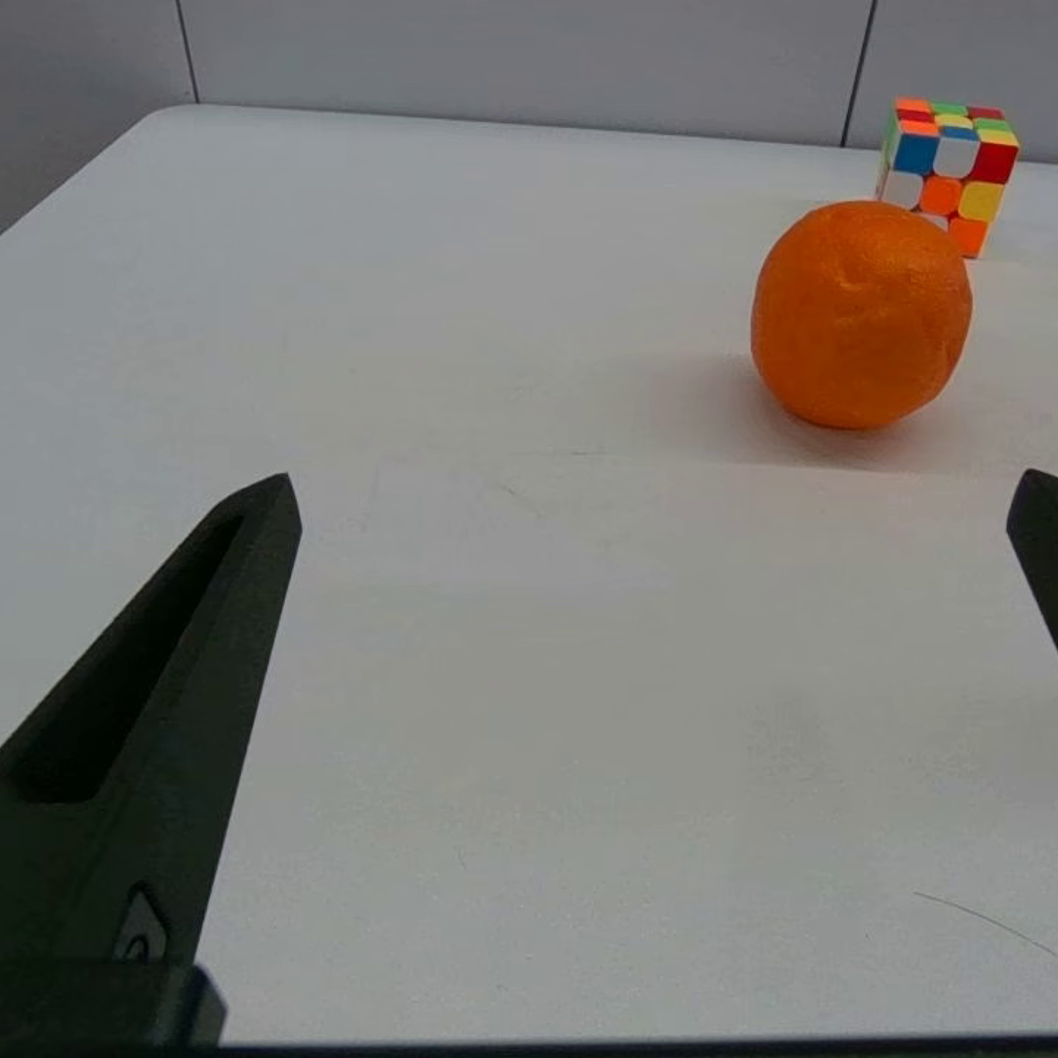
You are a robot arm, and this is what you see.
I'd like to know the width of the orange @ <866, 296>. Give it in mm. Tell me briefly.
A gripper closing on the orange @ <866, 296> needs an opening of about 72 mm.
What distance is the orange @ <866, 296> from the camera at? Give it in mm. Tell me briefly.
The distance between the lens and the orange @ <866, 296> is 303 mm.
